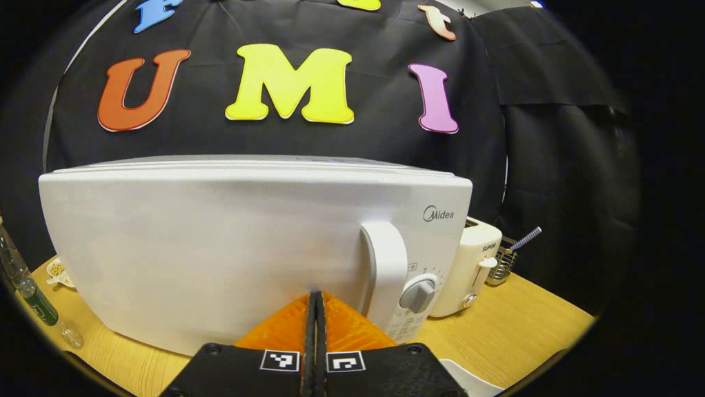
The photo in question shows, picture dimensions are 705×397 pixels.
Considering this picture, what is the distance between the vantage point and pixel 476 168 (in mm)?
706

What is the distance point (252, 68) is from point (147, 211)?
56.3 cm

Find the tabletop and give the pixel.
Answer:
(503,333)

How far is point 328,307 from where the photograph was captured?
0.116 meters

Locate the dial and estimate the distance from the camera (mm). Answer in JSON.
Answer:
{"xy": [419, 295], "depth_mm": 160}

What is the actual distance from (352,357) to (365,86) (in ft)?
2.149

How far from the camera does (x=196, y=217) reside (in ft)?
0.310

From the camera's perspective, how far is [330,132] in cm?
54.6

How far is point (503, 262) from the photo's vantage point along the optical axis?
13.57 inches

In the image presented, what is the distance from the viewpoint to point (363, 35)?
0.540 m

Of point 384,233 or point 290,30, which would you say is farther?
point 290,30

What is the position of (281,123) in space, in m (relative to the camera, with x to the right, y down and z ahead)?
(-0.173, -0.212, 0.499)

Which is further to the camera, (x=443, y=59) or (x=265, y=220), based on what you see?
(x=443, y=59)

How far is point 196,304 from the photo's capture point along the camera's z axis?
0.342ft

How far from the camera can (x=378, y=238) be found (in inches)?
4.88

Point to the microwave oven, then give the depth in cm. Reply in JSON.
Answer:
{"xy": [240, 243], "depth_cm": 10.6}

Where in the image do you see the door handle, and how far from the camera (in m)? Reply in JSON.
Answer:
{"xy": [388, 270], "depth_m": 0.115}

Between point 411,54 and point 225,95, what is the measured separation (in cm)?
61.1

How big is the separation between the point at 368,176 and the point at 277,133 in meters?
0.453

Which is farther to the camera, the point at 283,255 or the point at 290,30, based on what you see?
the point at 290,30

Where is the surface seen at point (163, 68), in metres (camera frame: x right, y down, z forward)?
(-0.496, -0.417, 0.326)
